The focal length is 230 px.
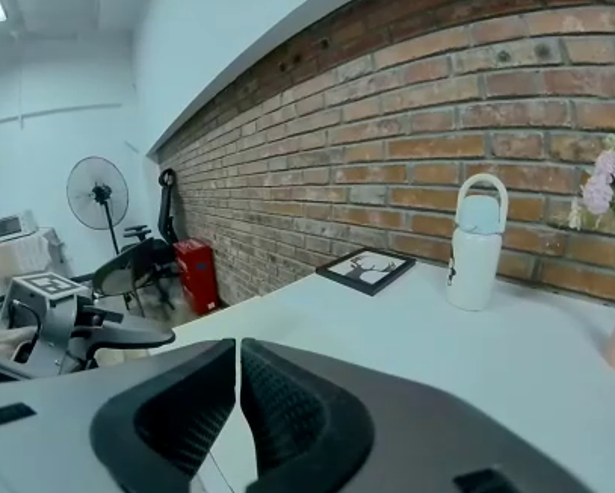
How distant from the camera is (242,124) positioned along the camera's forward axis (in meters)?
0.936

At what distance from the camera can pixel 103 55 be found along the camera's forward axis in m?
1.482

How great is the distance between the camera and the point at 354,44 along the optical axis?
510mm

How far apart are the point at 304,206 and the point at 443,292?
0.523 m

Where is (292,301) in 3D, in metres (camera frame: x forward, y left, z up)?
(0.437, 0.027, -0.106)

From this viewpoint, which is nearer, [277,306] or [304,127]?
[277,306]

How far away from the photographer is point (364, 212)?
66.6cm

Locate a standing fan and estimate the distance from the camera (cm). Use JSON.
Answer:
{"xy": [97, 191], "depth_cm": 164.2}

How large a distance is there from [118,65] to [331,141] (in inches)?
123.39

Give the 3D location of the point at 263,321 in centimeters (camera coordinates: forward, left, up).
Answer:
(37.5, 7.0, -12.8)

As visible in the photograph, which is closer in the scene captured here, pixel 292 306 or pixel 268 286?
pixel 292 306

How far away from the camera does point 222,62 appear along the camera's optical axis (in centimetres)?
68.2

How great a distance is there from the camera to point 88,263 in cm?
186.6

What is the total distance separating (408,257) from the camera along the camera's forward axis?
59.4 cm

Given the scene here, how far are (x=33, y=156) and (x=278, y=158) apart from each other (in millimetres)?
2861

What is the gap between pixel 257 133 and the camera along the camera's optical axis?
2.906 feet

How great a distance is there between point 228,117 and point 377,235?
0.905 metres

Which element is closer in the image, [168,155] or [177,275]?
[168,155]
